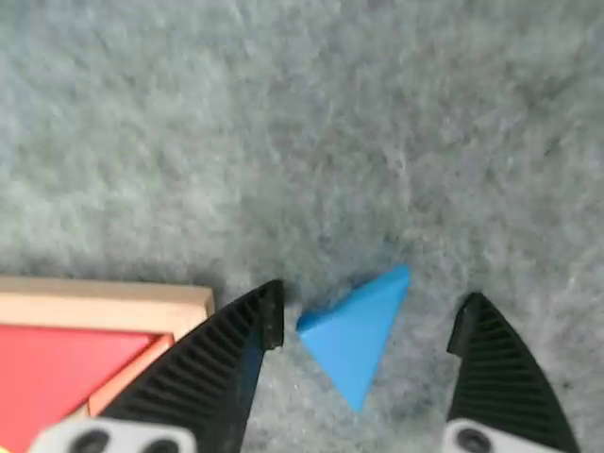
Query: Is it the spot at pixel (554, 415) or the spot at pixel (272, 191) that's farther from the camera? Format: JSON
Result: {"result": "spot at pixel (272, 191)"}
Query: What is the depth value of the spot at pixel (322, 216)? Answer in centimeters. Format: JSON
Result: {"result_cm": 11.6}
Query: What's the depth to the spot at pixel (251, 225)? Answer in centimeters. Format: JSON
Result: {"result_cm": 11.8}
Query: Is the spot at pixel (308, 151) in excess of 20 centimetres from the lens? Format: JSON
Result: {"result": false}
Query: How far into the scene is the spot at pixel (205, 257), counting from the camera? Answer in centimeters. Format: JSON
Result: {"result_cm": 12.4}
